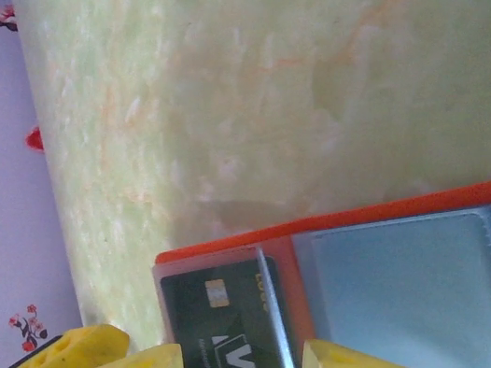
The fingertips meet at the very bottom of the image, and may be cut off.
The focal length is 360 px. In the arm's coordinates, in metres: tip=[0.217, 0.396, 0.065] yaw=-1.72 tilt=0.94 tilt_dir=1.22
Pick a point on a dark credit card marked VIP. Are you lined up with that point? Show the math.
Dark credit card marked VIP: at (233, 358)
Spot straight below the gripper: (345, 308)
Gap right in the picture ≈ -0.038 m
Gap up in the picture ≈ -0.032 m
Picture right, in the arm's axes = (cos(yaw), sin(yaw)) = (cos(-1.72), sin(-1.72)) = (-0.149, -0.989)
Picture up, in the arm's axes = (-sin(yaw), cos(yaw)) = (0.989, -0.149)
Move = gap right · picture right + gap up · picture up = -0.038 · (-0.149, -0.989) + (-0.032) · (0.989, -0.149) = (-0.026, 0.042) m
New position = tip + move = (0.217, 0.396) + (-0.026, 0.042) = (0.191, 0.438) m
Length of the move = √((-0.026)² + 0.042²) = 0.049 m
Lined up (within 0.02 m)? 0.049 ≥ 0.02, so no
